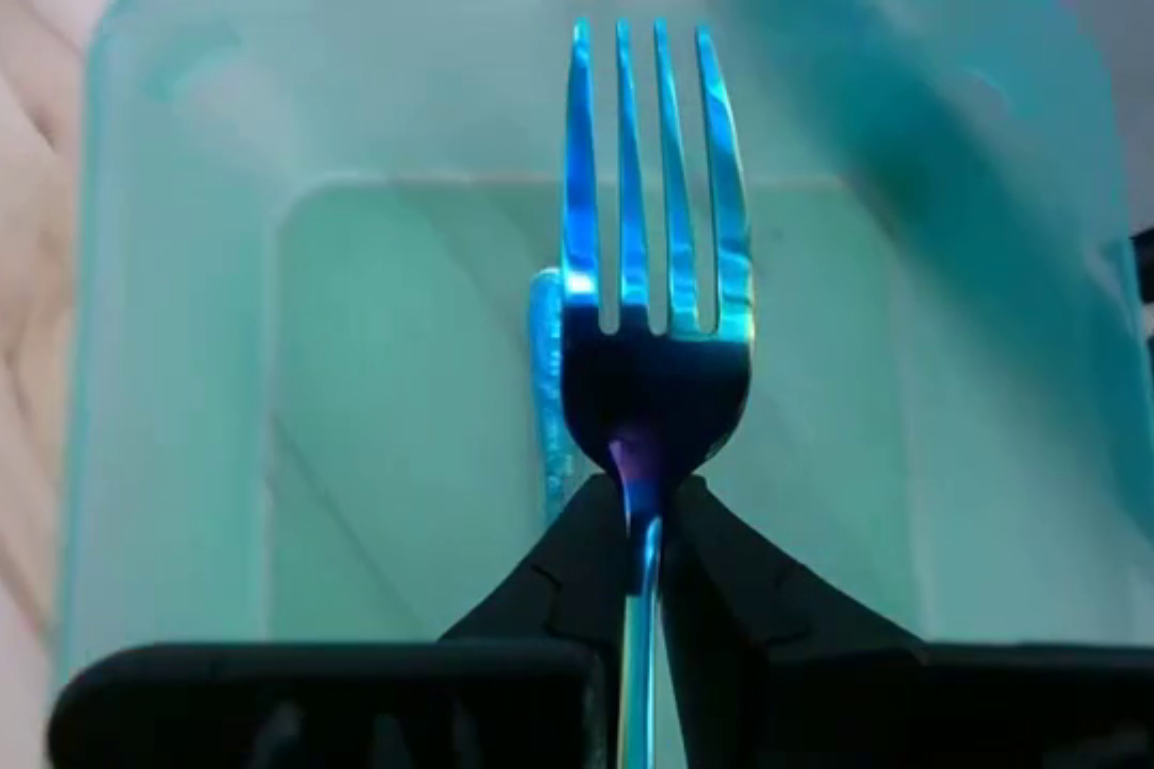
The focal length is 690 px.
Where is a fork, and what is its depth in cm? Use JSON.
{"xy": [652, 385], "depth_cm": 10.3}
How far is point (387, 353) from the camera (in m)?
0.181
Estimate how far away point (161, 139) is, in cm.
18.6
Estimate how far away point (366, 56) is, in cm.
19.6
